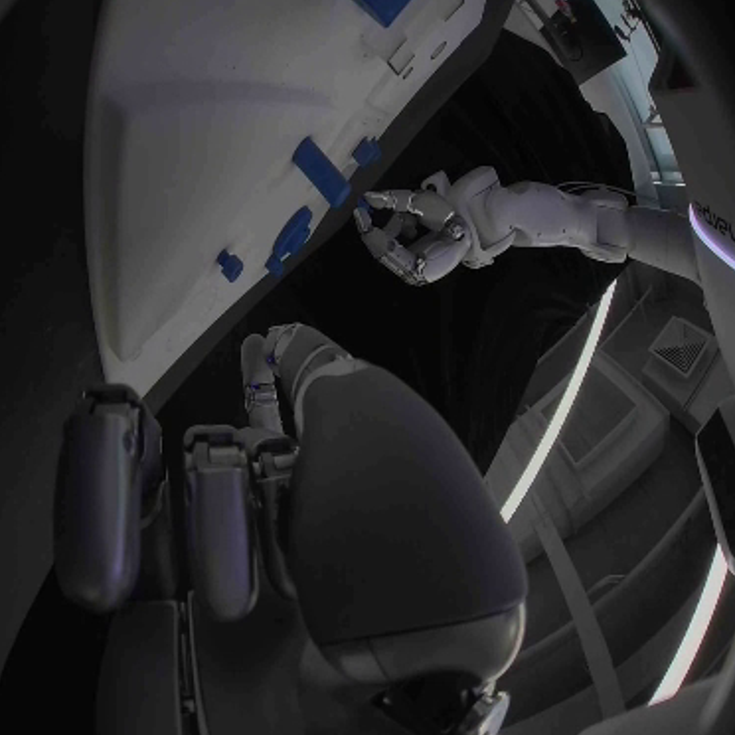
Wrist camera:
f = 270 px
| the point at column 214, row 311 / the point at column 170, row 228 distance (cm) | 18.5 |
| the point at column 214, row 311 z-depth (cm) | 23.8 |
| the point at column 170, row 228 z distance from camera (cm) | 7.4 |
